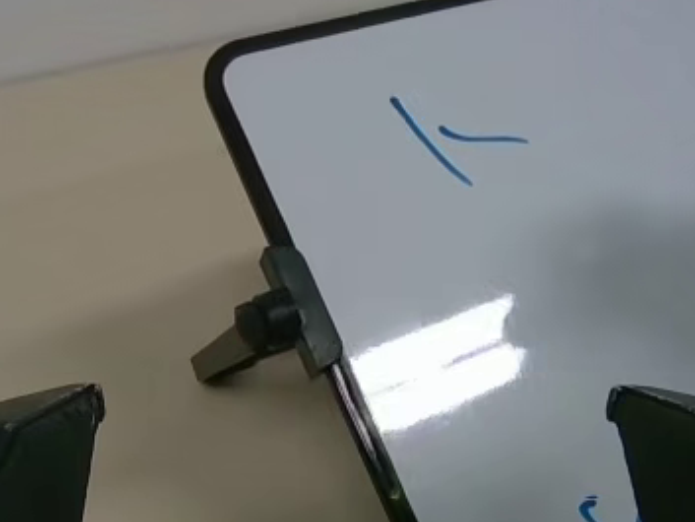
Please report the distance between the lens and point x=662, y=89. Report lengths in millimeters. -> 245 millimeters.
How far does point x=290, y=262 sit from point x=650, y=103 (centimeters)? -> 12.5 centimeters.
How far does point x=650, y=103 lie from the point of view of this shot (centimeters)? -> 24.1 centimeters.
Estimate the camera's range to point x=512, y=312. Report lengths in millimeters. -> 201 millimeters.
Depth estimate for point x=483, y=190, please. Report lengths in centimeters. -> 21.4 centimeters.
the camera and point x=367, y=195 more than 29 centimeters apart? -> No.
